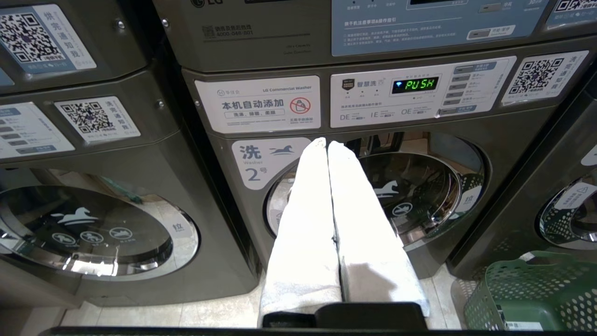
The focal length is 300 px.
### Would you say the laundry basket at pixel (531, 298) sits under 70 cm away from the camera? Return JSON.
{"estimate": false}

### At what distance from the camera does point (549, 76) appear (cm)? Return JSON.
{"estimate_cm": 50.1}

### What's the depth to point (156, 310) (cm)? Return JSON.
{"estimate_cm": 123.3}

